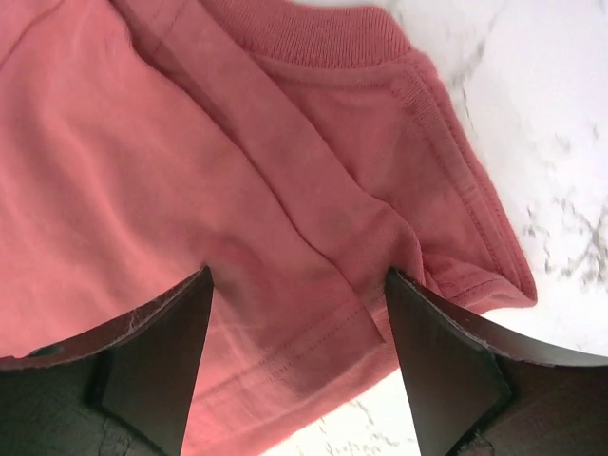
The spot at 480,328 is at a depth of 3 in.
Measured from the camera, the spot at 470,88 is 5 in away.
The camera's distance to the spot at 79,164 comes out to 6 in.
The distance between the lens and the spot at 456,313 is 4 in.
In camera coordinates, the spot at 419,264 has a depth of 5 in.
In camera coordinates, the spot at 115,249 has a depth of 6 in.
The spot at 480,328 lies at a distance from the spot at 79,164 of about 6 in.
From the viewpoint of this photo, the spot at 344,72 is 5 in away.
